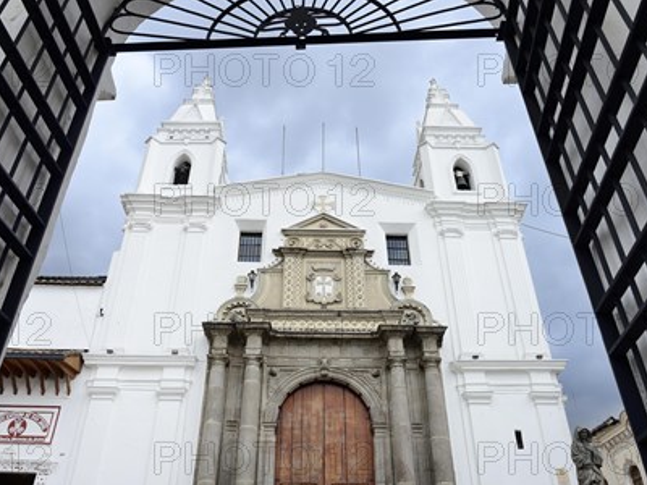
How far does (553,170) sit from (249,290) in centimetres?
1056

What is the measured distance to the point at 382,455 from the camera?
10.5m

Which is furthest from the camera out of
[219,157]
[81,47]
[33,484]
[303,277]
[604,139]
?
[219,157]

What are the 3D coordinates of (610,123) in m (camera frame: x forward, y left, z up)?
(2.02, -1.03, 0.43)

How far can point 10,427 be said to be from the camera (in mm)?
10406

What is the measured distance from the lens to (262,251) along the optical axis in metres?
13.6

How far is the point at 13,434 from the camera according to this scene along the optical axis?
33.9 feet

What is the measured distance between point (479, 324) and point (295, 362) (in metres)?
4.18

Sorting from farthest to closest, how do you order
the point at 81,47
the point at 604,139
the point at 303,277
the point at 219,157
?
1. the point at 219,157
2. the point at 303,277
3. the point at 81,47
4. the point at 604,139

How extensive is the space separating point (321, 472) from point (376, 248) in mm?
5497

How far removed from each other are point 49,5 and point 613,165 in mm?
2561

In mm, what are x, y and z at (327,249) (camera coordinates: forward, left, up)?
(13262, -93, -179)

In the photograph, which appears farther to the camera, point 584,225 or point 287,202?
point 287,202

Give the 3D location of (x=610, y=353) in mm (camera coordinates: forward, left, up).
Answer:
(2113, -1085, -420)

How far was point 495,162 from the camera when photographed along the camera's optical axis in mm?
15351

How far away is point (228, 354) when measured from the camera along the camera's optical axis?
38.1 ft

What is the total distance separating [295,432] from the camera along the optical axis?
10.9 meters

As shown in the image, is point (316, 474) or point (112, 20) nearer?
point (112, 20)

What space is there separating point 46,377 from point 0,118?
9.79m

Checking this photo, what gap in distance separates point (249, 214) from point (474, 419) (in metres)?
7.18

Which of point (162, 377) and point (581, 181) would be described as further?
point (162, 377)

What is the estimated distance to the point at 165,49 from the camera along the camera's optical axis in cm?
351

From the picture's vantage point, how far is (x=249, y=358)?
11331mm
